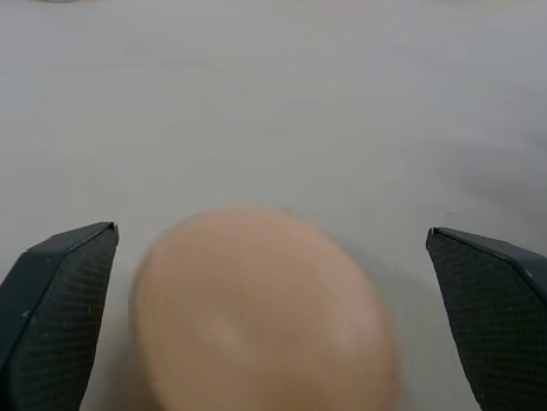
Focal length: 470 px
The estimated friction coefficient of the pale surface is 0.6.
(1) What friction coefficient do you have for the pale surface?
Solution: The pale surface's estimated friction coefficient is 0.6.
(2) Can you tell how far the point at 222,289 is from the camera in mm? Just the number.
Solution: 84
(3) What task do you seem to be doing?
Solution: Probably picking up an egg
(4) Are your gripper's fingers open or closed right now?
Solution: Open
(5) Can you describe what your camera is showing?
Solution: A smooth, light brown, egg-like object sits on a pale surface between two dark gripper fingers, and the view is a little blurry.
